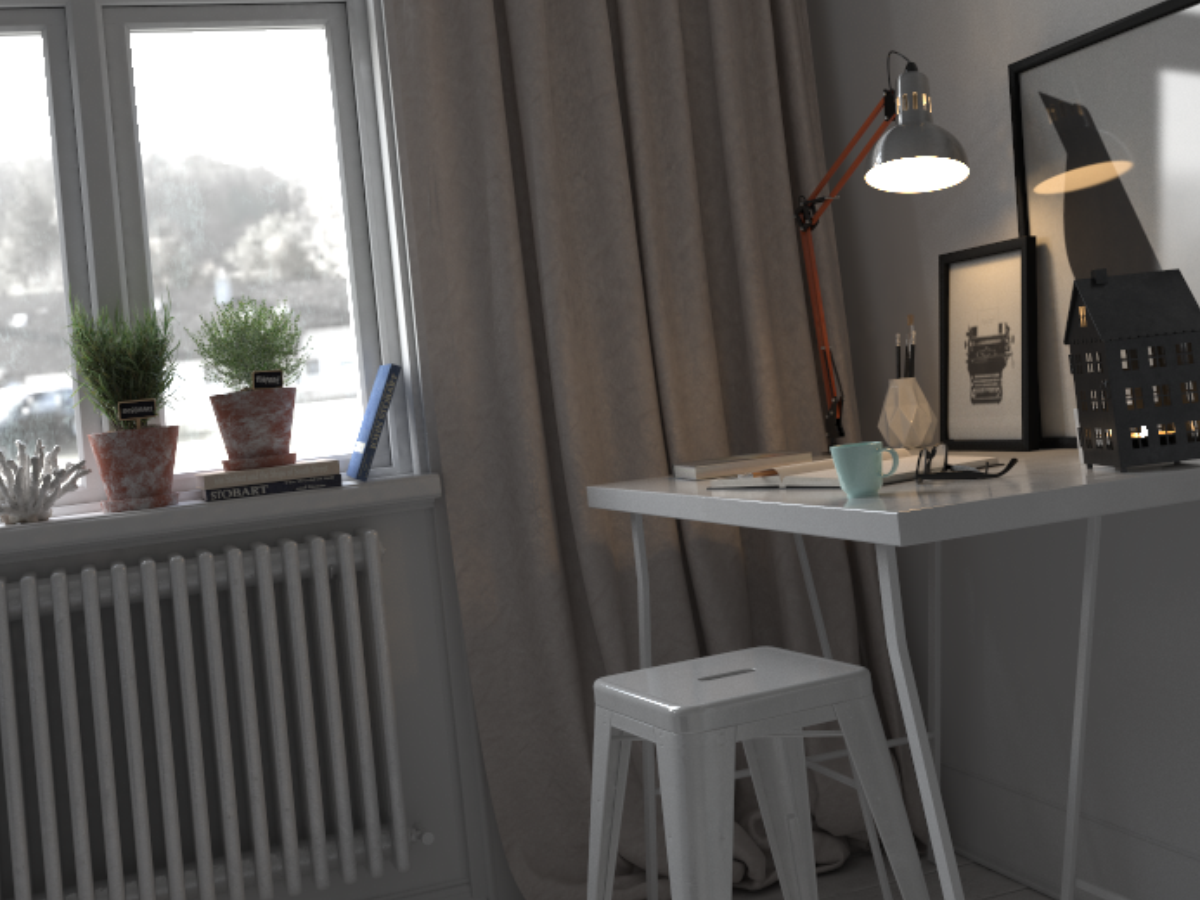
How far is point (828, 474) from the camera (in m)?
2.21
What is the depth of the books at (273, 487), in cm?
278.8
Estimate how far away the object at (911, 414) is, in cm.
278.6
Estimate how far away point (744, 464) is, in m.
2.61
